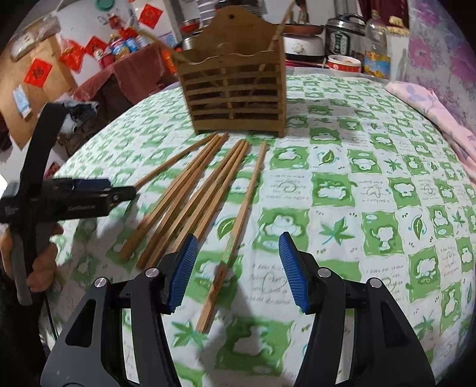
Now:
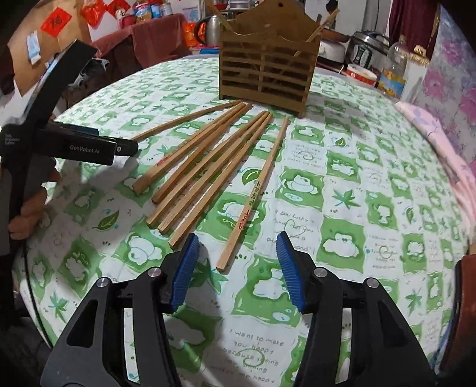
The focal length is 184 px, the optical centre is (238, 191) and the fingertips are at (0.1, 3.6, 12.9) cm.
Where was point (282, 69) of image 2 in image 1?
[250, 89]
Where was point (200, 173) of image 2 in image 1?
[177, 231]
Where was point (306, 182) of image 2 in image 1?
[288, 222]
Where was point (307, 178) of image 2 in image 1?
[289, 217]
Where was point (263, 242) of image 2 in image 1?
[240, 302]
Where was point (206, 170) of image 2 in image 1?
[182, 228]
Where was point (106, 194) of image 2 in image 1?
[101, 261]
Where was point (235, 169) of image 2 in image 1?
[210, 222]
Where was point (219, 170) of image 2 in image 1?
[194, 226]
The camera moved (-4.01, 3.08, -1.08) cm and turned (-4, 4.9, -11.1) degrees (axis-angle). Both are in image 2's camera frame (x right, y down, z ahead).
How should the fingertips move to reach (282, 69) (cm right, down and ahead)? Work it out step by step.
In image 1: (250, 89)
Lens distortion: too large to triangulate
Depth: about 21.1 cm
Right of the camera: about 6.2 cm
Down from the camera: about -17.1 cm
Offset = (right, down, depth) - fingertips = (6.2, -17.1, 21.1) - (0.1, 3.6, 12.9) = (6.1, -20.7, 8.2) cm
Would the fingertips close on that exact spot? no
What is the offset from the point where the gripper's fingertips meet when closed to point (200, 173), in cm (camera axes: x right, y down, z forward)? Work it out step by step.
In image 1: (177, 231)
Lens distortion: too large to triangulate
Depth: about 17.0 cm
Right of the camera = (x - centre x) * depth / focal length = (200 - 238) * 17.0 / 184 = -3.5 cm
Down from the camera = (y - centre y) * depth / focal length = (173 - 191) * 17.0 / 184 = -1.7 cm
Offset = (right, down, depth) - fingertips = (-3.5, -1.7, 17.0) - (0.1, 3.6, 12.9) = (-3.6, -5.3, 4.1) cm
Would the fingertips close on that exact spot? no
